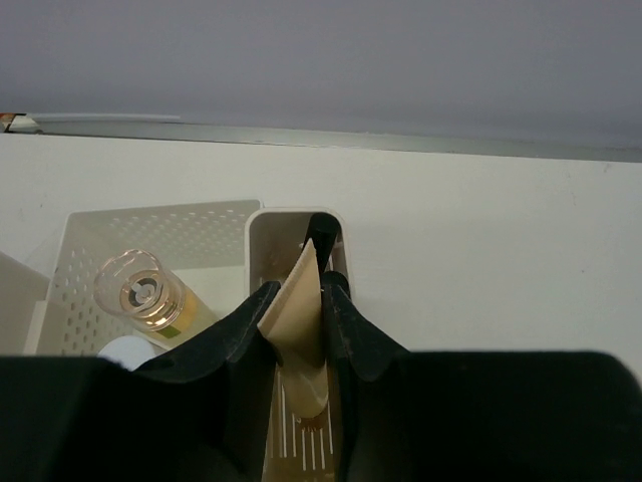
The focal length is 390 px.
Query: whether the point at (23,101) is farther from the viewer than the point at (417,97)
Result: yes
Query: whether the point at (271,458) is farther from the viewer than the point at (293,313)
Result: yes
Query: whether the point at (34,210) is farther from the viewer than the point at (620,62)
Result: yes
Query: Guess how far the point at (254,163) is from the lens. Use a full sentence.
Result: Relative to the camera, the point at (254,163) sits at a depth of 36.9 cm.
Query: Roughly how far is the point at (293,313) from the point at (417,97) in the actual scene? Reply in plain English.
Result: Straight-line distance, the point at (293,313) to the point at (417,97): 30.2 cm.
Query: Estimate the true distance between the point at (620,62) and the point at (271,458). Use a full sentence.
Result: The vector from the point at (620,62) to the point at (271,458) has a length of 36.9 cm.
